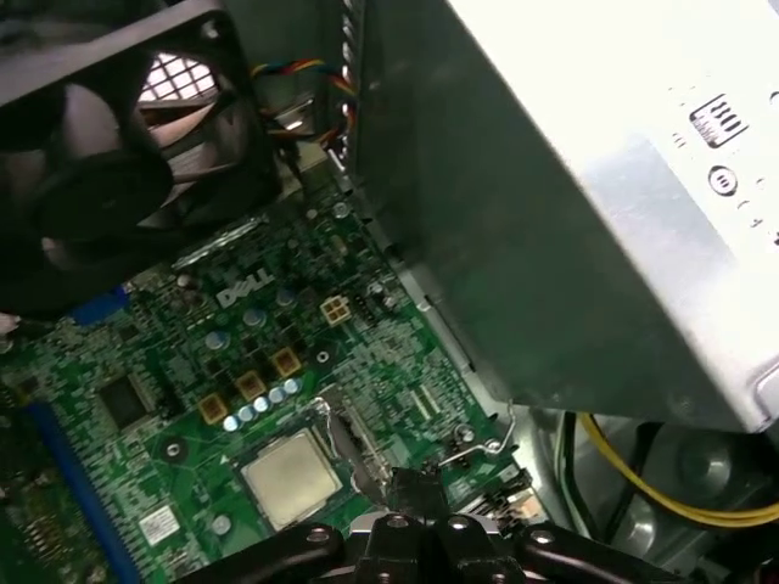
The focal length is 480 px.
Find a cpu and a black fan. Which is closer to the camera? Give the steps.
Cpu: at (289, 477), depth ≈ 20.4 cm
Black fan: at (111, 159), depth ≈ 11.5 cm
Depths: 11.5 < 20.4
Closer: black fan
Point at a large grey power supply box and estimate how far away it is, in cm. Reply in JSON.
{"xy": [584, 242], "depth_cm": 10.0}
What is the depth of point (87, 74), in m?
0.087
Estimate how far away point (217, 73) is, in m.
0.114
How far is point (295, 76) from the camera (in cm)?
17.9
